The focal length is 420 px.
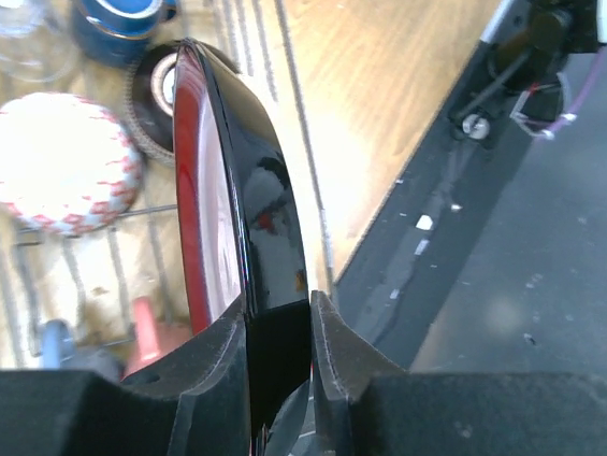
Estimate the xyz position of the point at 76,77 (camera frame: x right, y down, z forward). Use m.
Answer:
(-0.204, -0.135, 0.381)

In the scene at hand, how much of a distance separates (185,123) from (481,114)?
38.0 centimetres

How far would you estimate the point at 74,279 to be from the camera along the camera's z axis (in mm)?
375

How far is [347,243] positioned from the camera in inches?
17.78

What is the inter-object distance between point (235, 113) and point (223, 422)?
3.27 inches

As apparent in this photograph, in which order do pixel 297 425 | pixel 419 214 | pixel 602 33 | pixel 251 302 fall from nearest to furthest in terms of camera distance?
pixel 251 302 → pixel 297 425 → pixel 602 33 → pixel 419 214

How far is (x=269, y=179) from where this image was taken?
12.2 cm

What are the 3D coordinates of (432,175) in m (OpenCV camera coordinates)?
(0.148, -0.059, 0.483)

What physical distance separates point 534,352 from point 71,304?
0.53 meters

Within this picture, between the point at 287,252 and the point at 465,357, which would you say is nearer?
the point at 287,252

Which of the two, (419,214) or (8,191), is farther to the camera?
(419,214)

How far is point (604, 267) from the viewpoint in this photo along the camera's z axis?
552mm

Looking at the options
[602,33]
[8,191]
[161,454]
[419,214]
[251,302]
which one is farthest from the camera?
[419,214]

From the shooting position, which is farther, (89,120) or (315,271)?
(315,271)

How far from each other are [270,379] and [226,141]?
6.7cm

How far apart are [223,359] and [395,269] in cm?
40.0

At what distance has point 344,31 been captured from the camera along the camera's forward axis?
458 millimetres

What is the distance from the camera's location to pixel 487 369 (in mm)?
495

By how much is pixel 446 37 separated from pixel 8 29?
16.97 inches

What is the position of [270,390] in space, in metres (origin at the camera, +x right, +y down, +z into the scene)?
(-0.009, 0.045, 0.115)

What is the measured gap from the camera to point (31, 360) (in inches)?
14.27

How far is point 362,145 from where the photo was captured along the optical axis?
461 mm

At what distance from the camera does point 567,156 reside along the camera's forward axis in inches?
21.26
